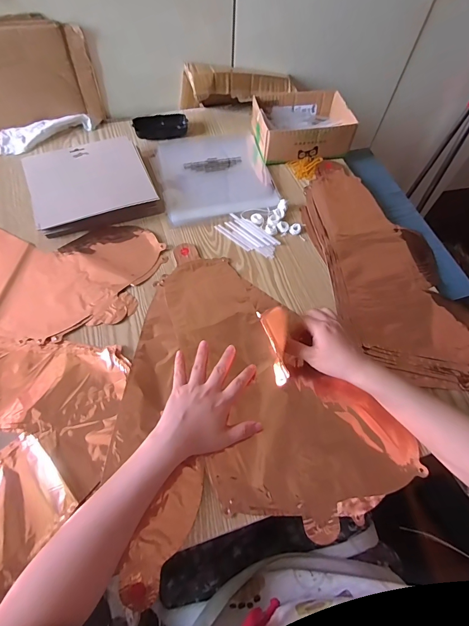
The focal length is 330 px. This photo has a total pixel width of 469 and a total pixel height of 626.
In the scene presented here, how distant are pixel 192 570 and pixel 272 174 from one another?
2.269ft

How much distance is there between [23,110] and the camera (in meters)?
0.68

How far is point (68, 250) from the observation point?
55.8cm

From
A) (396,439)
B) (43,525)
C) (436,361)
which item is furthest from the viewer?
(436,361)

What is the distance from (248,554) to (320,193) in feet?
2.05

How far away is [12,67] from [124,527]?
0.78 m

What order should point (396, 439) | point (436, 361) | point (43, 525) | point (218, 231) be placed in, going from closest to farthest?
point (43, 525) → point (396, 439) → point (436, 361) → point (218, 231)

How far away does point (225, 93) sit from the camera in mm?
717

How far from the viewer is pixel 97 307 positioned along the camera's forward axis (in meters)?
0.51

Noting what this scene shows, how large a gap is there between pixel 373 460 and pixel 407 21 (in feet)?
3.21

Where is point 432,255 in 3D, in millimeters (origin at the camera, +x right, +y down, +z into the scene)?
(366, -106, 616)

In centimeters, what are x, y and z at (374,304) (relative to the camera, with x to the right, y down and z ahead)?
(22.2, -1.4, 52.8)

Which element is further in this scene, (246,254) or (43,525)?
(246,254)

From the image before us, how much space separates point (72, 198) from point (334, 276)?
46.6 cm

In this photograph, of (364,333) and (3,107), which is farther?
(3,107)

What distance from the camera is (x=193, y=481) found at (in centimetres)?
40.7

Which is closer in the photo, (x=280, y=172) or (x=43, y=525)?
(x=43, y=525)

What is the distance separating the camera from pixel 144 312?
0.51 meters

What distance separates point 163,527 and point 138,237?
43.0 cm

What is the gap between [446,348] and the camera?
508mm

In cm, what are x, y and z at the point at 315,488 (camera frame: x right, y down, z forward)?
(9.8, 21.3, 40.4)

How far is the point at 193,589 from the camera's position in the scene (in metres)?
0.47

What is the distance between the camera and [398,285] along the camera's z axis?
1.799 feet
